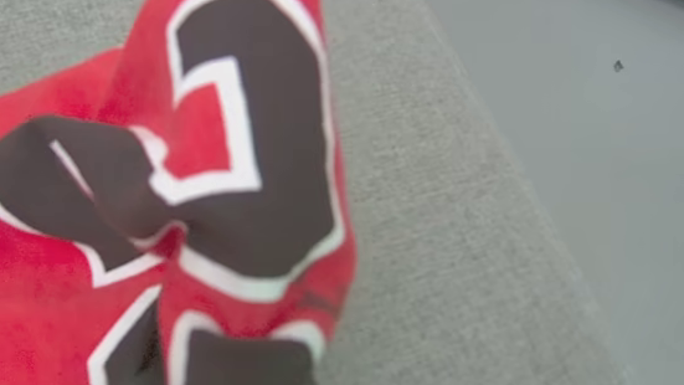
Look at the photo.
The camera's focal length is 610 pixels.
I'd like the distance from the camera to the surface at [639, 144]. No need to be exact. 70 cm
I'd like the distance from the camera to the surface at [423, 337]. No need to be exact. 18 cm
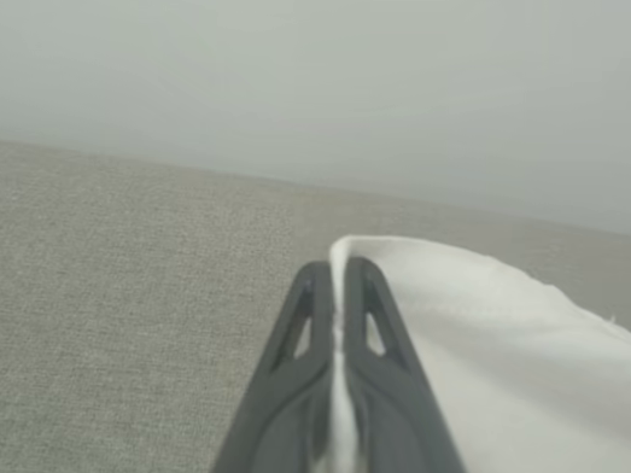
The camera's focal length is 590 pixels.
I'd like the distance from the camera to the surface at [19, 128]. No need to be exact. 62 cm
I'd like the distance from the camera to the surface at [378, 65]. No need to be exact. 56 cm
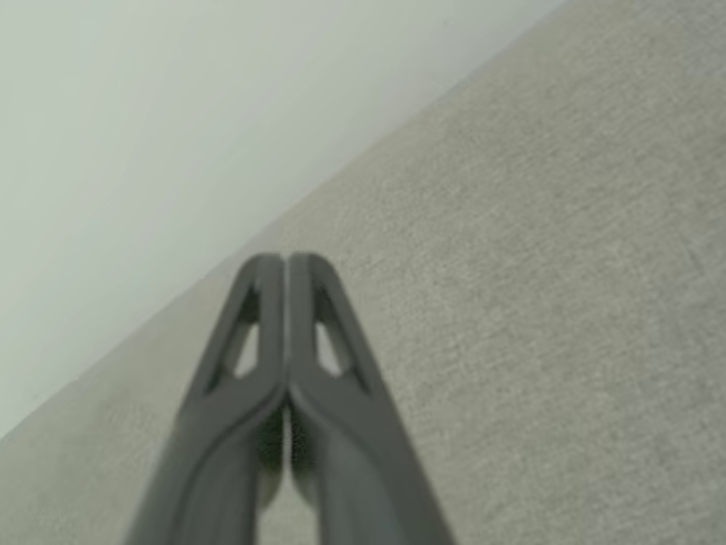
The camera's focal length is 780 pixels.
I'd like the distance from the camera to the surface at [481, 363]. No need to be exact. 29 cm
I'd like the distance from the camera to the surface at [479, 285]. No need to be exact. 32 cm
